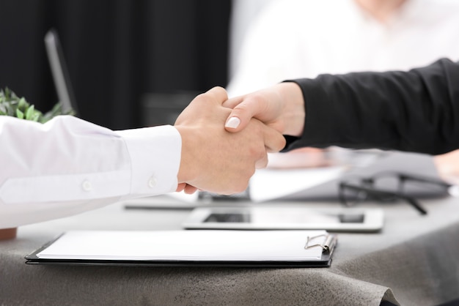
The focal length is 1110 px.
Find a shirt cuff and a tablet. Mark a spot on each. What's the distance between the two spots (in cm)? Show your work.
Shirt cuff: at (153, 159), depth ≈ 116.7 cm
Tablet: at (286, 219), depth ≈ 137.0 cm
Gap in the image plane ≈ 16.7 cm
Depth gap = 137.0 - 116.7 = 20.3 cm
Total distance = √(gap in the image plane² + depth gap²) = √(16.7² + 20.3²) = 26.3 cm
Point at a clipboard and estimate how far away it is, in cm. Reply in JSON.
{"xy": [188, 249], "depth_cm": 114.2}
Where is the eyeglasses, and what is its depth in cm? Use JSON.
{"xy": [391, 188], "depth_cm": 157.7}
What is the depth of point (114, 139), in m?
1.148
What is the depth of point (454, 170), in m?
1.880
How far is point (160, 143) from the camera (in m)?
1.174
